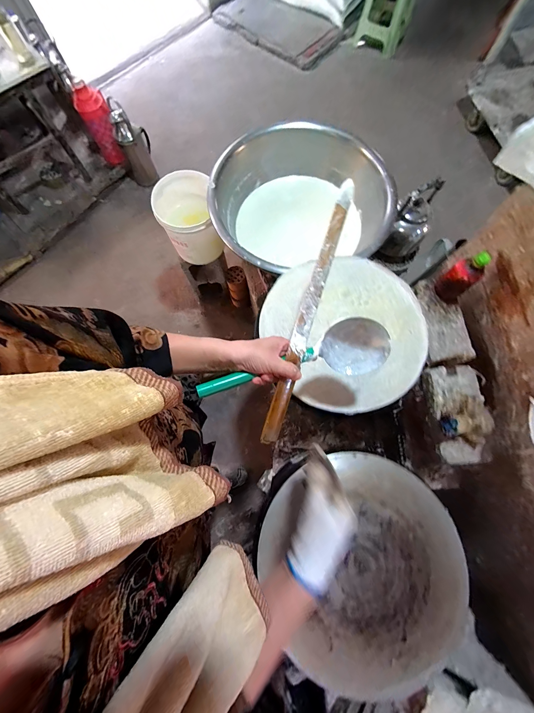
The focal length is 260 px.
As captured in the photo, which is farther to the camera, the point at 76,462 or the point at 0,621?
the point at 76,462

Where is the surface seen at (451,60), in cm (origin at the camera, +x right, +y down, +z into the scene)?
(126.0, -202.3, 175.9)

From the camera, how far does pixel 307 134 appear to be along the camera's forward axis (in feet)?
2.954

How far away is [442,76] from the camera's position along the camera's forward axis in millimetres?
1791

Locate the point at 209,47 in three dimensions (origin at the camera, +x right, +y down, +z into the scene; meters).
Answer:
(-0.423, -2.268, 1.894)

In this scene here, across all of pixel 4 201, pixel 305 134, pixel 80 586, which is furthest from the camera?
pixel 4 201

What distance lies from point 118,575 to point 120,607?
2.2 cm

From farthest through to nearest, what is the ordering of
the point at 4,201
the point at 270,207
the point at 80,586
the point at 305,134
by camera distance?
the point at 4,201, the point at 270,207, the point at 305,134, the point at 80,586

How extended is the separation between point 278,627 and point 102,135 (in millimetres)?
2409

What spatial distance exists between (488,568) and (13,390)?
1.331m

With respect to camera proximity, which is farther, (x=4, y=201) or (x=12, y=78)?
(x=4, y=201)

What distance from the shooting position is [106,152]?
1724 millimetres

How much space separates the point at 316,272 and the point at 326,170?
80.0 centimetres

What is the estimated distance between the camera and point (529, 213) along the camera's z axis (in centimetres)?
57.5

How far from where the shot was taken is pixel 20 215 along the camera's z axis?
1681 millimetres

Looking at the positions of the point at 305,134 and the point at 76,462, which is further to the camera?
the point at 305,134

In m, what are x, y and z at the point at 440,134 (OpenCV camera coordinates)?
(1.201, -1.535, 1.783)

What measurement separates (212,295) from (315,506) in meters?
1.472

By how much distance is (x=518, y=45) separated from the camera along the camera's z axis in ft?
4.740

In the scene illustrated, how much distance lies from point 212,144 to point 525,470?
271.4cm

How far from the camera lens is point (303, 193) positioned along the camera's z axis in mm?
1042

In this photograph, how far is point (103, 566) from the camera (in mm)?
153

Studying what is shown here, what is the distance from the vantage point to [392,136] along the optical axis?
73.96 inches
